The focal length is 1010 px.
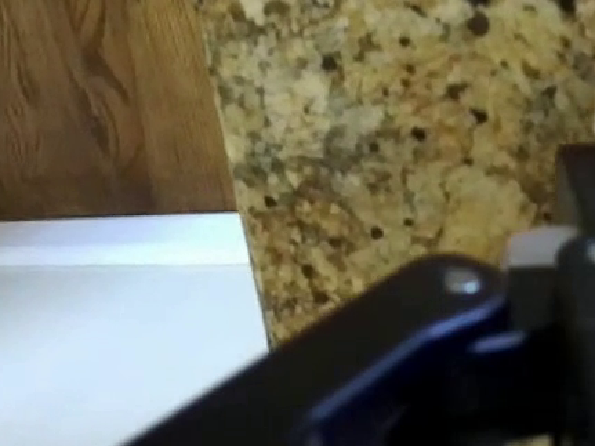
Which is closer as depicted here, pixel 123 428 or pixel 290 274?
pixel 290 274

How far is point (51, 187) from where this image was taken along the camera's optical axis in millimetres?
1645

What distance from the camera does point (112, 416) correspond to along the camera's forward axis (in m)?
1.091

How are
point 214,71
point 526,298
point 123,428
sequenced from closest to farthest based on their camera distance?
point 526,298 < point 214,71 < point 123,428

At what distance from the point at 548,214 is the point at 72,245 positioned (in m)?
1.367

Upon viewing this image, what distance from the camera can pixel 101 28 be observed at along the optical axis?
1478mm

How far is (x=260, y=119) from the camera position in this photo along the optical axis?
0.290 meters

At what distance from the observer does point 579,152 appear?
6.22 inches

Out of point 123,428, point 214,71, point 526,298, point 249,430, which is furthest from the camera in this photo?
point 123,428

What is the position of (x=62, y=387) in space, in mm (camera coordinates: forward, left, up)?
(1173, 249, -176)

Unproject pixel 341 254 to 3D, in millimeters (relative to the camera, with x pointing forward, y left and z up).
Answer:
(295, -13, -9)

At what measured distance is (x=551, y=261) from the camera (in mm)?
132

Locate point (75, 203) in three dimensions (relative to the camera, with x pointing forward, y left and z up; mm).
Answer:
(1636, 336, 33)

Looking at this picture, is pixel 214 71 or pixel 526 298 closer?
pixel 526 298

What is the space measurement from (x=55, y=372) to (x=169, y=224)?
375mm

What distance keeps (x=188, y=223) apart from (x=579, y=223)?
1403 millimetres

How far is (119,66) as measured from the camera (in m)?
1.491

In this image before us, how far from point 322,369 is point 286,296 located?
205mm

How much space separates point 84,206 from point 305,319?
135.9 centimetres

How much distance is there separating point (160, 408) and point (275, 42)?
851 mm

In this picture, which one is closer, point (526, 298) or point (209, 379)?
point (526, 298)

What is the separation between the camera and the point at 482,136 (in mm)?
261

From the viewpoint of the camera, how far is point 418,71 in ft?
0.858
